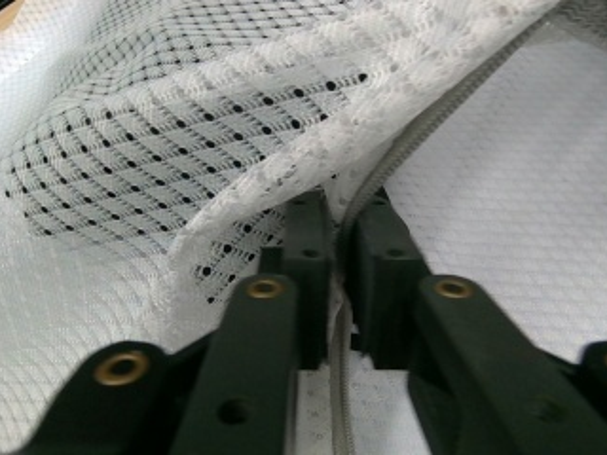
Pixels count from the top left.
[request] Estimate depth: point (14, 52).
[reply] 28.8 centimetres
